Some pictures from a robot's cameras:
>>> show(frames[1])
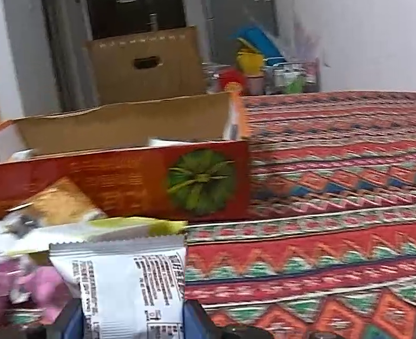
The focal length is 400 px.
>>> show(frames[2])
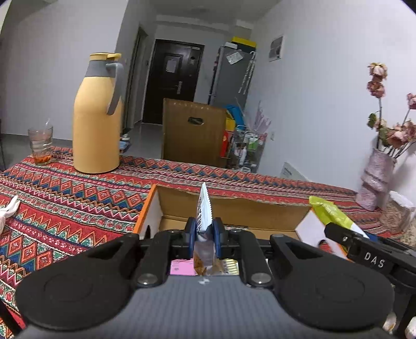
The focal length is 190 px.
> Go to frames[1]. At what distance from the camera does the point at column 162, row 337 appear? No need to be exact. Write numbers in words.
twelve centimetres
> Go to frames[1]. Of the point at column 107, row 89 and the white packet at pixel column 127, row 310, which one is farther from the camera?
the point at column 107, row 89
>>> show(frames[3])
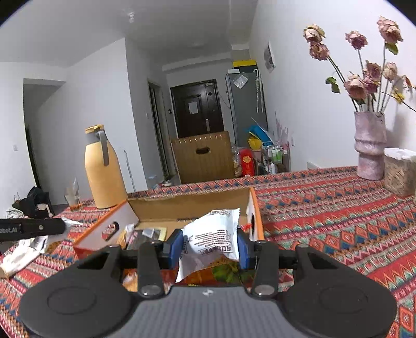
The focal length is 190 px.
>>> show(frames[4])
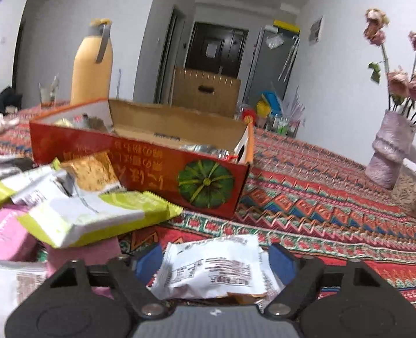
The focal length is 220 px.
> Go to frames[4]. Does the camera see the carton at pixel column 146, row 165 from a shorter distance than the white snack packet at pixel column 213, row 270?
no
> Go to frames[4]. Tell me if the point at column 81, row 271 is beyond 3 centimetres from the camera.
yes
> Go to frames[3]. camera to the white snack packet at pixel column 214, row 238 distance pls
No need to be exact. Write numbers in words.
thirteen centimetres
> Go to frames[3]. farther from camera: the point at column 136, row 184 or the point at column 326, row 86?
the point at column 136, row 184
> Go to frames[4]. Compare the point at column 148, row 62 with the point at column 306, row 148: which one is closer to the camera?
the point at column 306, row 148
